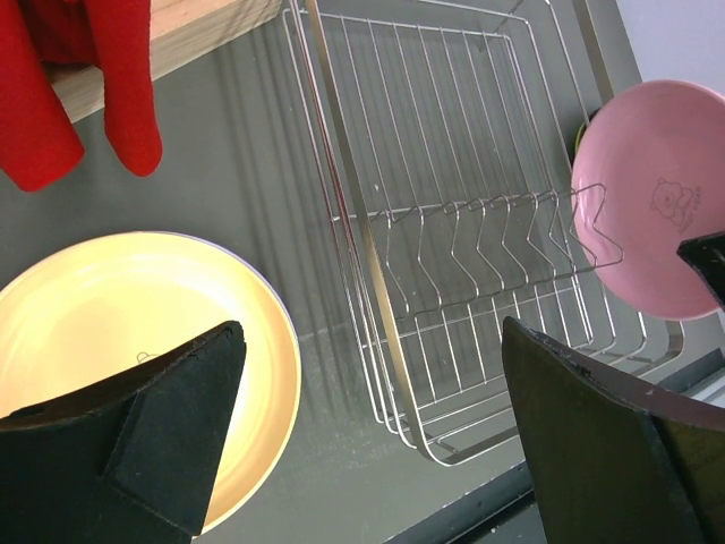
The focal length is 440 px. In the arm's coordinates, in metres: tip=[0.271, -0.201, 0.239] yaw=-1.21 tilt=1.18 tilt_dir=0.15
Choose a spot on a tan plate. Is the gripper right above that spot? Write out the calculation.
Tan plate: pixel (109, 303)
Going straight down, the gripper lands at: (244, 362)
Error right in the image ≈ -0.096 m
Error up in the image ≈ 0.035 m
Image right, in the arm's axes = (cos(yaw), sin(yaw)) = (cos(-1.21), sin(-1.21)) = (0.353, -0.936)
Image up, in the arm's axes = (-sin(yaw), cos(yaw)) = (0.936, 0.353)
Move = error right · image right + error up · image up = -0.096 · (0.353, -0.936) + 0.035 · (0.936, 0.353) = (-0.001, 0.102) m
Goal = tip + move = (0.271, -0.201) + (-0.001, 0.102) = (0.270, -0.099) m
Distance to move = √((-0.001)² + 0.102²) = 0.102 m
Lined up (within 0.02 m)? 0.102 ≥ 0.02, so no
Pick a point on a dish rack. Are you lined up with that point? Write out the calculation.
Dish rack: pixel (432, 107)
Going straight down, the gripper lands at: (244, 362)
Error right in the image ≈ 0.176 m
Error up in the image ≈ 0.271 m
Image right, in the arm's axes = (cos(yaw), sin(yaw)) = (cos(-1.21), sin(-1.21)) = (0.353, -0.936)
Image up, in the arm's axes = (-sin(yaw), cos(yaw)) = (0.936, 0.353)
Move = error right · image right + error up · image up = 0.176 · (0.353, -0.936) + 0.271 · (0.936, 0.353) = (0.316, -0.069) m
Goal = tip + move = (0.271, -0.201) + (0.316, -0.069) = (0.587, -0.270) m
Distance to move = √(0.316² + (-0.069)²) = 0.323 m
Lined up (within 0.02 m)? 0.323 ≥ 0.02, so no
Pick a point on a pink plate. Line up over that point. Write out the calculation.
Pink plate: pixel (650, 155)
Going straight down, the gripper lands at: (244, 362)
Error right in the image ≈ 0.320 m
Error up in the image ≈ 0.183 m
Image right, in the arm's axes = (cos(yaw), sin(yaw)) = (cos(-1.21), sin(-1.21)) = (0.353, -0.936)
Image up, in the arm's axes = (-sin(yaw), cos(yaw)) = (0.936, 0.353)
Move = error right · image right + error up · image up = 0.320 · (0.353, -0.936) + 0.183 · (0.936, 0.353) = (0.284, -0.235) m
Goal = tip + move = (0.271, -0.201) + (0.284, -0.235) = (0.555, -0.436) m
Distance to move = √(0.284² + (-0.235)²) = 0.369 m
Lined up to begin with (within 0.02 m)? 0.369 ≥ 0.02, so no
